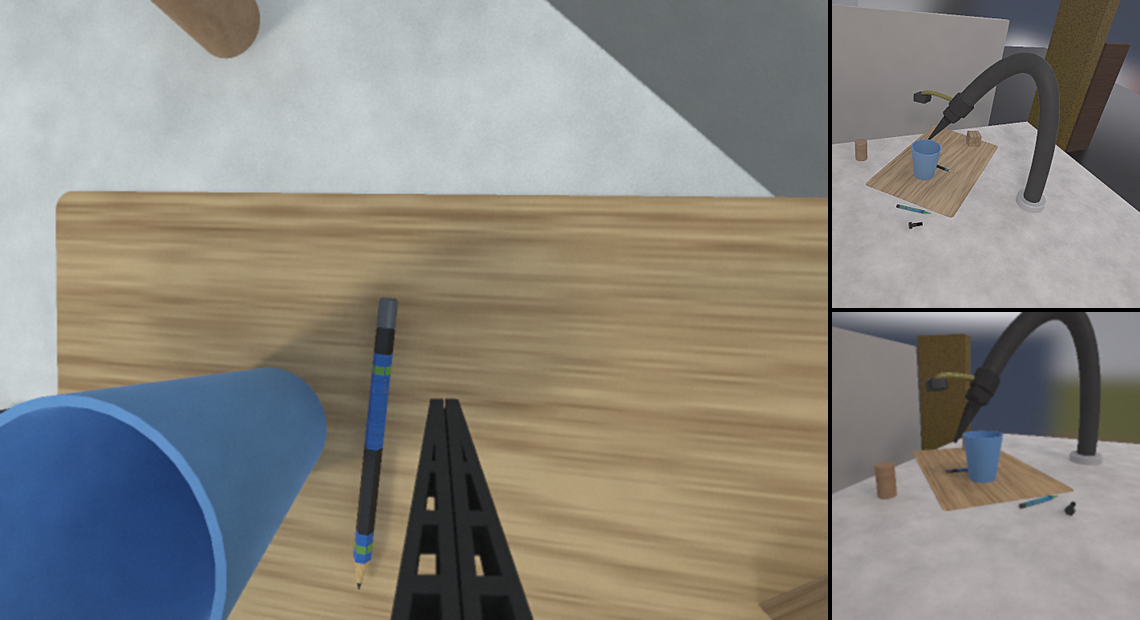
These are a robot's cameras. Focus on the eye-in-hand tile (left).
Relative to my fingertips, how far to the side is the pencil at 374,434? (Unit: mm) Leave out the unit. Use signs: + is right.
-29

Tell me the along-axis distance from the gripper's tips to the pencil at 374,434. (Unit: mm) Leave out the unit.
35

